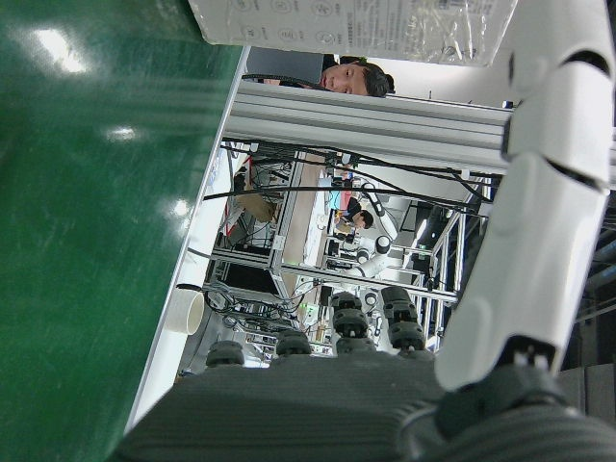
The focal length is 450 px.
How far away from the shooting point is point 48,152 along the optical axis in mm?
151

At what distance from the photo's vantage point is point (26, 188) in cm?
14.3

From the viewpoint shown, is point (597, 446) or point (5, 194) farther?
point (5, 194)

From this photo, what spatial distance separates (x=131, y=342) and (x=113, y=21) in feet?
0.519

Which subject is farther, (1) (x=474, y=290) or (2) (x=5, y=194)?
(2) (x=5, y=194)

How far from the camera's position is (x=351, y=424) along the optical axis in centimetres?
7.5

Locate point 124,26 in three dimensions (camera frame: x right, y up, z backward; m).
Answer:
(-0.077, 0.086, -0.185)

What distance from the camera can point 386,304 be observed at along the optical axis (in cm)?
21.6

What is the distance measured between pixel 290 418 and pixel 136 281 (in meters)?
0.181

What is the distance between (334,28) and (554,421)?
24.3cm

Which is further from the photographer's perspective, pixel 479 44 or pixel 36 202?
pixel 479 44

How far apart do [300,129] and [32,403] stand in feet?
1.263

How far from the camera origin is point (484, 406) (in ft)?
0.224

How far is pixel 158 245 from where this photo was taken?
0.839 ft

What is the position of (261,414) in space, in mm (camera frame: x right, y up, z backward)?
(-8, -32, -79)

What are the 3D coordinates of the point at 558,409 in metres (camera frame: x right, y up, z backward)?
(0.036, -0.025, -0.063)

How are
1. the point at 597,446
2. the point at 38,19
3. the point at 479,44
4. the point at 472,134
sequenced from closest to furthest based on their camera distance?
1. the point at 597,446
2. the point at 38,19
3. the point at 479,44
4. the point at 472,134

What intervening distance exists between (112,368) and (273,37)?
20.6cm

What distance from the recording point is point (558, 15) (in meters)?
0.078

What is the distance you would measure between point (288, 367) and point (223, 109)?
0.899ft

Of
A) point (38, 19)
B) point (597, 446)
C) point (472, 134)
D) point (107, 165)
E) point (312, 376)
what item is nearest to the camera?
point (597, 446)

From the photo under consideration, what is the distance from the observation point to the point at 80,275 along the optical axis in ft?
0.601

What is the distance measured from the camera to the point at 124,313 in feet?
0.750
